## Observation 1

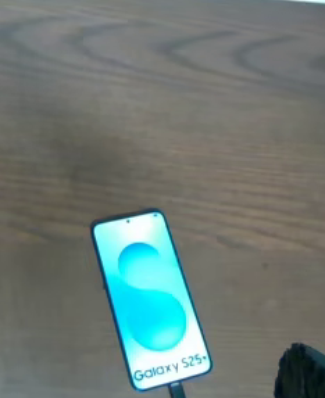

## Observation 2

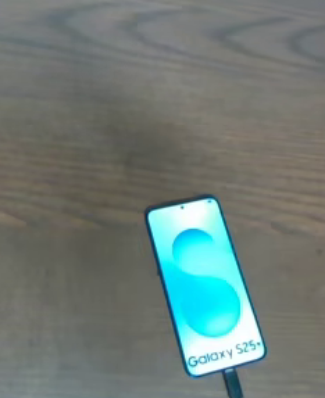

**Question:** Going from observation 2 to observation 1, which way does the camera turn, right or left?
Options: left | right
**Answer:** right

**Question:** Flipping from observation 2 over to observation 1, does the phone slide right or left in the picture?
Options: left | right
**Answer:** left

